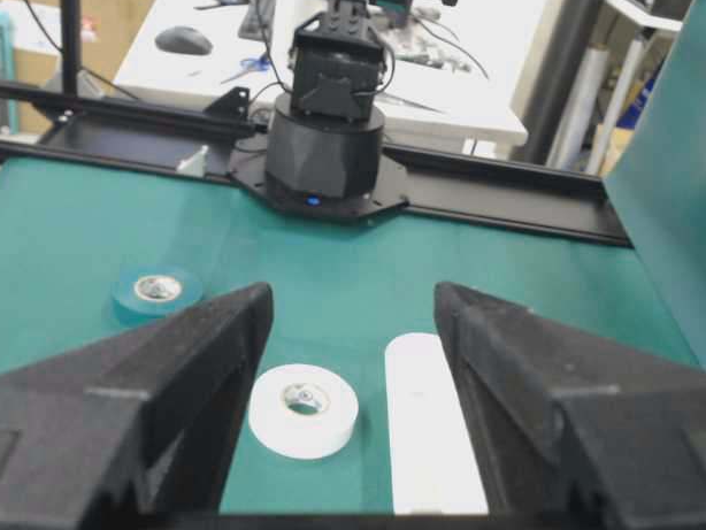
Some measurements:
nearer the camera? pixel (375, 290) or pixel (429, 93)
Pixel (375, 290).
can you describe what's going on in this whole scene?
a dark two-fingered gripper is reaching over a green work surface that has a teal roll of tape, a white roll of tape and a long white object with a rounded end on it. behind them is the round black base of what looks like a robot arm, mounted on a black metal frame. further back there's a white table with a computer mouse and some tools and cables on it.
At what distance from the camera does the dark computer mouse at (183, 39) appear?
~134.1cm.
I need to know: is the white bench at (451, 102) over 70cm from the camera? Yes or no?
Yes.
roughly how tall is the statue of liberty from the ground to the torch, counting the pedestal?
it's about 93 meters tall, or roughly 305 feet.
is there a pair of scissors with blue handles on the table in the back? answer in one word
yes
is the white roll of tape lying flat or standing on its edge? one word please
flat
